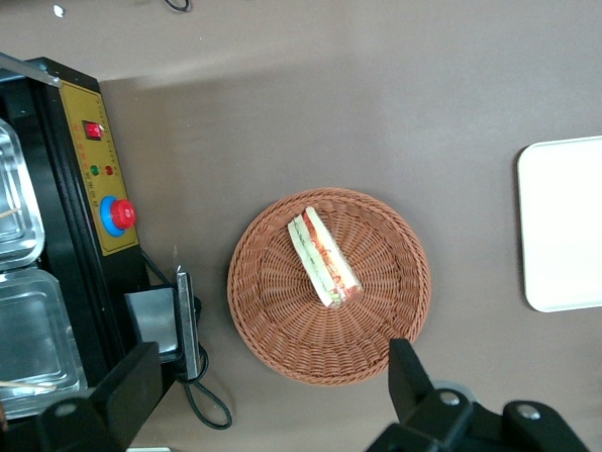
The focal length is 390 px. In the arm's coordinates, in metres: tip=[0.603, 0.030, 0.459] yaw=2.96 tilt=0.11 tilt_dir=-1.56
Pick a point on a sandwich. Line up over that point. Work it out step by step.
Sandwich: at (323, 256)
Going straight down, the gripper lands at: (321, 237)
Offset right in the image ≈ 0.003 m
Offset up in the image ≈ -0.023 m
Image right, in the arm's axes = (cos(yaw), sin(yaw)) = (cos(2.96), sin(2.96)) = (-0.984, 0.181)
Image up, in the arm's axes = (-sin(yaw), cos(yaw)) = (-0.181, -0.984)
Move = offset right · image right + offset up · image up = 0.003 · (-0.984, 0.181) + (-0.023) · (-0.181, -0.984) = (0.001, 0.023) m
Goal = tip + move = (0.603, 0.030) + (0.001, 0.023) = (0.604, 0.053) m
Distance to move = √(0.001² + 0.023²) = 0.023 m
Lined up before the move (within 0.02 m)? 0.023 ≥ 0.02, so no
